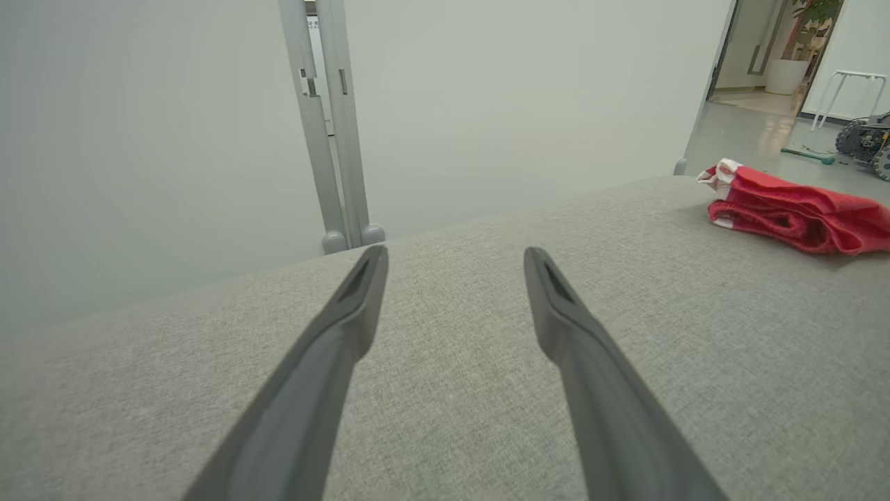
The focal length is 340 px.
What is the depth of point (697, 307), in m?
0.234
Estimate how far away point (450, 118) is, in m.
0.591
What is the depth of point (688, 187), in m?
0.461
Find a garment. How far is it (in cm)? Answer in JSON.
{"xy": [799, 209], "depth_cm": 28.7}
